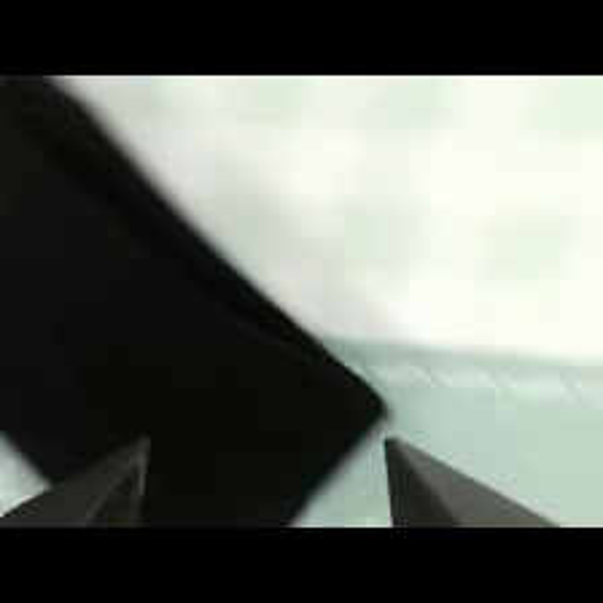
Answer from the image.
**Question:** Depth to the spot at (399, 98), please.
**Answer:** 325 mm

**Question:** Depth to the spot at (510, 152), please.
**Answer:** 314 mm

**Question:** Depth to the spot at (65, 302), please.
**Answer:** 376 mm

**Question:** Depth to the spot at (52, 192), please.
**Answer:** 373 mm

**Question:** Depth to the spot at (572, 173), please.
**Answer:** 308 mm

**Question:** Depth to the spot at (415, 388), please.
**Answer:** 353 mm

